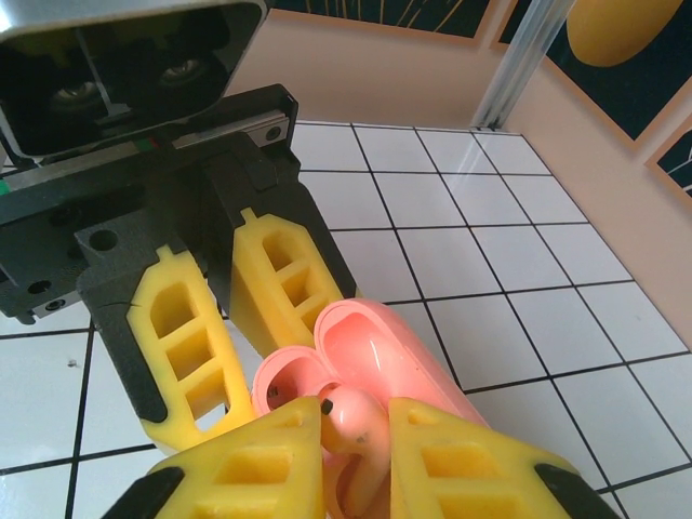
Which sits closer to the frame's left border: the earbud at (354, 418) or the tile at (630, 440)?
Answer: the earbud
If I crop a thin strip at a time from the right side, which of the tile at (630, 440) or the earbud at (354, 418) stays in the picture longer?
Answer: the earbud
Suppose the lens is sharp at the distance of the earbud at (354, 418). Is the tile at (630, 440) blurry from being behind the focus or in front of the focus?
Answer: behind the focus
